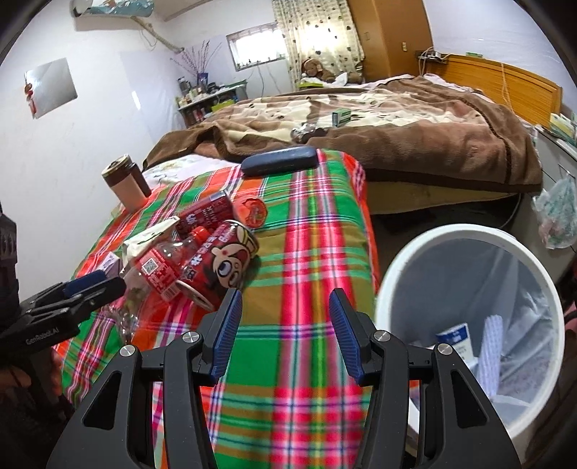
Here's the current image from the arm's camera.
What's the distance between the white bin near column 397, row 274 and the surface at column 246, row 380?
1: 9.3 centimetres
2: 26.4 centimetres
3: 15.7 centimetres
3
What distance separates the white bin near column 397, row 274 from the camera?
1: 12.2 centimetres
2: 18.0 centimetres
2
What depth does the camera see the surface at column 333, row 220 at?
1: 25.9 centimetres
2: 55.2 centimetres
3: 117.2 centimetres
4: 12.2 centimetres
1
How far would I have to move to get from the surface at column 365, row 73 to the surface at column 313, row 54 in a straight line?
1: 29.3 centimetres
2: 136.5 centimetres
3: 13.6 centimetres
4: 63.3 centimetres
4
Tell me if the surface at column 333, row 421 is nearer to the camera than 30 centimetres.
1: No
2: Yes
2
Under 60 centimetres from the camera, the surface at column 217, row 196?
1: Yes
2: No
1
